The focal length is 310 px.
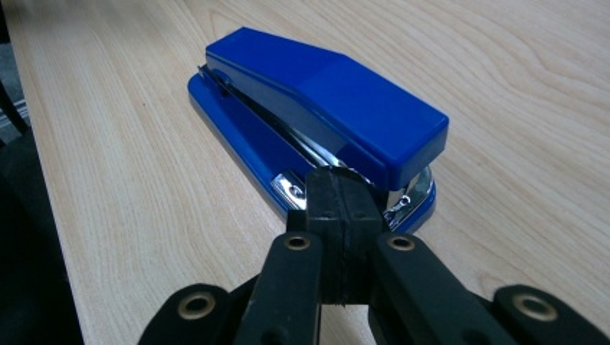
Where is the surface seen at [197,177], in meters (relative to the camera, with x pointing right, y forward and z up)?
(-0.051, 0.148, -0.003)

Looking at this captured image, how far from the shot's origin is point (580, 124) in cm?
14.9

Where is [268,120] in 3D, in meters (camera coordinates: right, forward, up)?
(-0.015, 0.133, 0.022)

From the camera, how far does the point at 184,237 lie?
0.133 meters

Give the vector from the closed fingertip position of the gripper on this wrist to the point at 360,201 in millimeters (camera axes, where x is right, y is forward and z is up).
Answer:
(6, -30, -1)

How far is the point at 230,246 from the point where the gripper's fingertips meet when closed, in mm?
49

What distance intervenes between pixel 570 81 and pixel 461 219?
107 millimetres

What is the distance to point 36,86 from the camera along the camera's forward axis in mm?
191

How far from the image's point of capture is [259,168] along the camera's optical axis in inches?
5.32

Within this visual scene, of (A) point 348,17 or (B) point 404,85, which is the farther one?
(A) point 348,17

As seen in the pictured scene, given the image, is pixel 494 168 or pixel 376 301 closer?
pixel 376 301

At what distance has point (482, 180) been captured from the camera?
137 mm

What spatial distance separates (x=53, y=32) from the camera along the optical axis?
0.721ft

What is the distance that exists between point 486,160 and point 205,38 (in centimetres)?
18.2

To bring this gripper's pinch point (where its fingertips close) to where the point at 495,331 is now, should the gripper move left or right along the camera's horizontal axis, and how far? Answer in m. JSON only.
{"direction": "right", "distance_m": 0.020}

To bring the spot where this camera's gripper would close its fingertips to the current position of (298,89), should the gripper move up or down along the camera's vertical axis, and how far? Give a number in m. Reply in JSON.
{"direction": "up", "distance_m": 0.033}

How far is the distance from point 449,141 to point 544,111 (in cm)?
5.3

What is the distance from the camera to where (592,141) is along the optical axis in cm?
14.4

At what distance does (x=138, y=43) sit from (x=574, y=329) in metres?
0.246

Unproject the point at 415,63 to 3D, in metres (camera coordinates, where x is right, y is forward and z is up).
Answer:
(0.063, 0.179, 0.062)

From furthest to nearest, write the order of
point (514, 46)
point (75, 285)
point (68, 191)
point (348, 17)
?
point (348, 17) → point (514, 46) → point (68, 191) → point (75, 285)

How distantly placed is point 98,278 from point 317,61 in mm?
121

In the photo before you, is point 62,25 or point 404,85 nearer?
point 404,85

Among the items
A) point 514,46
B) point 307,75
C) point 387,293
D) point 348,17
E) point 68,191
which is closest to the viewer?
point 387,293

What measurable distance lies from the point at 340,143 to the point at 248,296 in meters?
0.048

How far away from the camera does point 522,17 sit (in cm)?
19.4

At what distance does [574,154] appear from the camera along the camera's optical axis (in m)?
0.141
